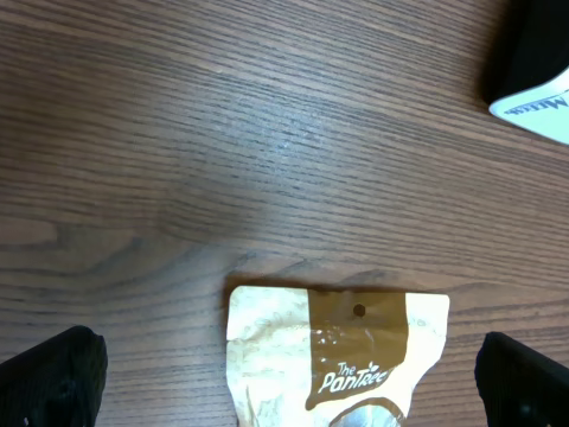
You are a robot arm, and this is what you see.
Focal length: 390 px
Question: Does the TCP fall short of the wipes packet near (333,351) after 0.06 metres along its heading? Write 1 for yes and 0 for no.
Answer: 1

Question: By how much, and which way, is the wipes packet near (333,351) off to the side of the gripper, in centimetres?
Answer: right 2.6 centimetres

